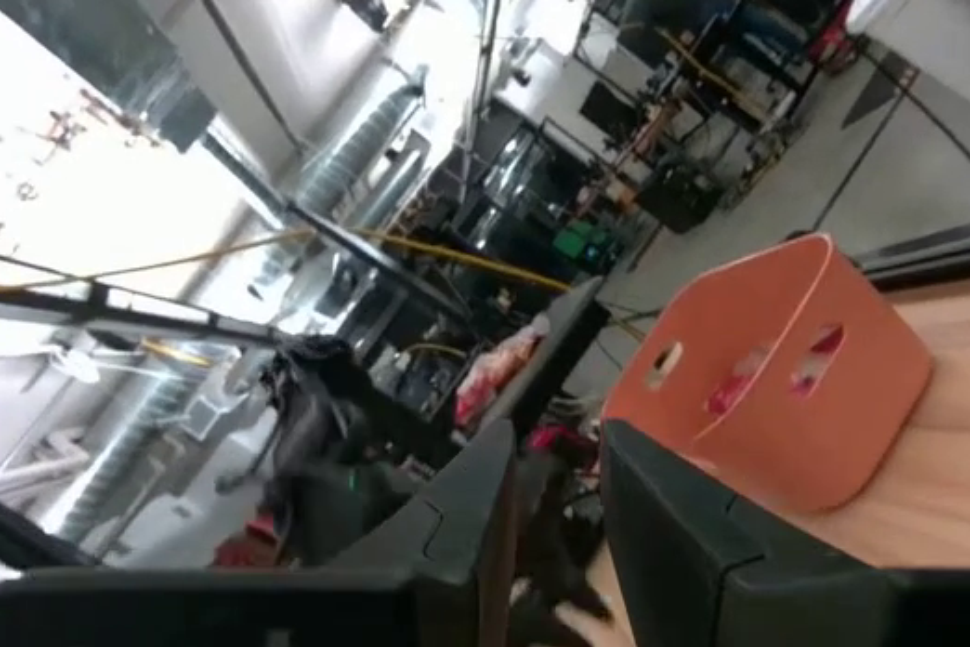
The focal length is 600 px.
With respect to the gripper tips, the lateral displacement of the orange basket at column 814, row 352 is 8 in to the right.
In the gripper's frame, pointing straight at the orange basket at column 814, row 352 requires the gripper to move down.
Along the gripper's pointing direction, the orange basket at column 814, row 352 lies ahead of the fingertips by 11 in.
